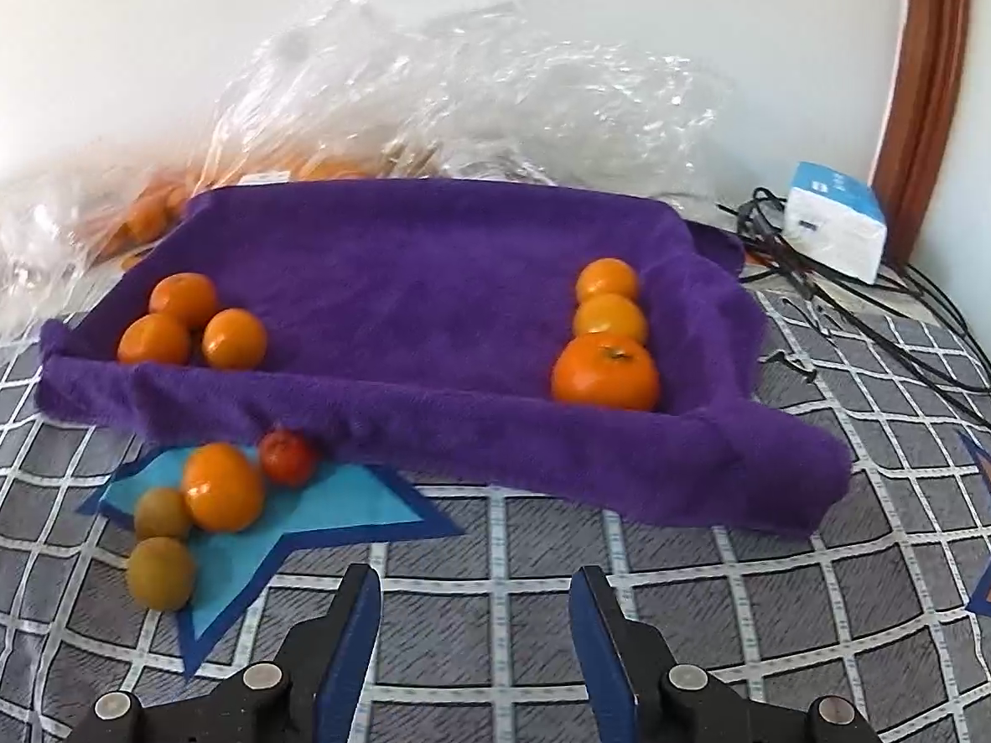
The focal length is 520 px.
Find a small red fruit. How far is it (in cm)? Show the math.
Location: (289, 460)
Endpoints: (274, 482), (298, 433)
Apparent size = √((298 − 274)² + (482 − 433)²) = 55 px
Physical size ≈ 2.1 cm
Distance from the camera = focal length × physical size / apparent size = 520 × 2.1 / 55 = 19.9 cm
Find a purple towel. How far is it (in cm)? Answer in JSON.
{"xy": [415, 305], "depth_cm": 26.8}
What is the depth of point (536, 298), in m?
0.271
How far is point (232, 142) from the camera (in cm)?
35.5
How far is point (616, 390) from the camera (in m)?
0.186
